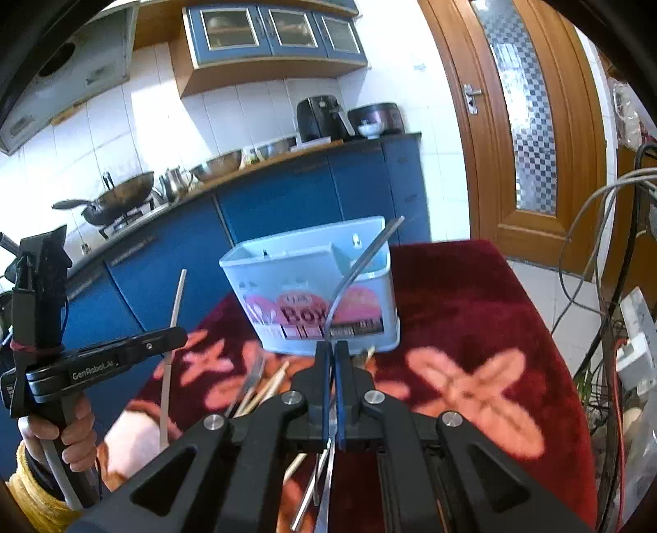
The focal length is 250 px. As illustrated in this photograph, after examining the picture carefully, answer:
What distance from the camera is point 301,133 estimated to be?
3.783ft

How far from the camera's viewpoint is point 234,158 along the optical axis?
78.9 centimetres

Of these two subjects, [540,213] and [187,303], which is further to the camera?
[540,213]

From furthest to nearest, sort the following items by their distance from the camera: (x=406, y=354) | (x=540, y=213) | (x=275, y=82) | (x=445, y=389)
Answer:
(x=275, y=82) > (x=540, y=213) > (x=406, y=354) > (x=445, y=389)

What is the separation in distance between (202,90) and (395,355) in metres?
1.389

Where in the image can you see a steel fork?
(361, 262)

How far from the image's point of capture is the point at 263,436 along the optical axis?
60 millimetres

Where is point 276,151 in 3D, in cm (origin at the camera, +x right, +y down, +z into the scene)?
(-24.6, -62.7, 105.1)

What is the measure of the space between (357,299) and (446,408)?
0.141m

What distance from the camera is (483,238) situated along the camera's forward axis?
134.2 cm

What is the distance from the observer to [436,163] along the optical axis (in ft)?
4.304

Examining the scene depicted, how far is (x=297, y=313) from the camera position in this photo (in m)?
0.279

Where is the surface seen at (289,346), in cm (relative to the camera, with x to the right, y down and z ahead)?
(-5.1, 8.0, 31.8)

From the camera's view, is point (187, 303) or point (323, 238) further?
point (187, 303)

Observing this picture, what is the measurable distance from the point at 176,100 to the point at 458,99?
4.780ft

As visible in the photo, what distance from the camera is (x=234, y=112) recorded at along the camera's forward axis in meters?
1.029

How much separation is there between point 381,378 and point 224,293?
2.105ft

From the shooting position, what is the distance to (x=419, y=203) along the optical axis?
1430 millimetres
